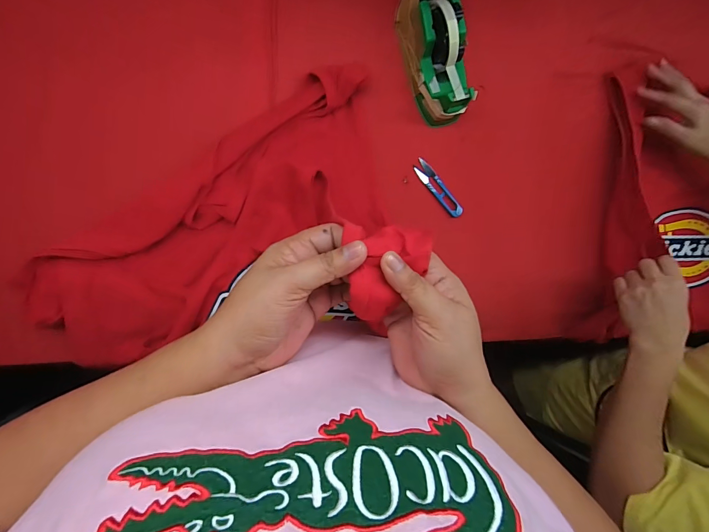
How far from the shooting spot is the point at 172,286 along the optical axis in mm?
499

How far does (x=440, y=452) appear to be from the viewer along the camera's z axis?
21.1cm

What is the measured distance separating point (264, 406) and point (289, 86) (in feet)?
1.474

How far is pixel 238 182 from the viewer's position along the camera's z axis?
1.631ft

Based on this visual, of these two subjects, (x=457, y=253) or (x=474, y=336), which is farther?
(x=457, y=253)

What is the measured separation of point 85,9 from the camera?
19.83 inches

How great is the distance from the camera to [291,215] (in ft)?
1.754

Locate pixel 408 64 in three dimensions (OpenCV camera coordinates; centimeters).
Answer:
(7.9, -29.5, 53.0)

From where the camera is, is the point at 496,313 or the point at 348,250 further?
the point at 496,313

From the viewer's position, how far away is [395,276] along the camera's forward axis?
27.4 centimetres

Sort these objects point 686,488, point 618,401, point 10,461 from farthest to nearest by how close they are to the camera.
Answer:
point 618,401 > point 686,488 > point 10,461

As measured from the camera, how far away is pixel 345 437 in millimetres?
212

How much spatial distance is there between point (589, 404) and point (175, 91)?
88.9 centimetres

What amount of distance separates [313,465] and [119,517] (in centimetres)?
8.9

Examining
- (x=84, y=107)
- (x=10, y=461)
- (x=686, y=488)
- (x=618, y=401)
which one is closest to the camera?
(x=10, y=461)

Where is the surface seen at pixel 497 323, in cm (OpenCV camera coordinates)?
(22.8, 9.2, 57.9)

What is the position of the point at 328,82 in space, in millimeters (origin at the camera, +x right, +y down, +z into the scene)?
(-36, -253, 500)

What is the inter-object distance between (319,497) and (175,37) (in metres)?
0.622

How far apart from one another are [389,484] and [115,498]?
13.1 cm

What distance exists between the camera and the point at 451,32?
1.476 ft

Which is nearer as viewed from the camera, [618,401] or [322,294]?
[322,294]

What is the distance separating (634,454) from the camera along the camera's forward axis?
447 millimetres

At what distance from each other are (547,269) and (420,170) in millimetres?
255
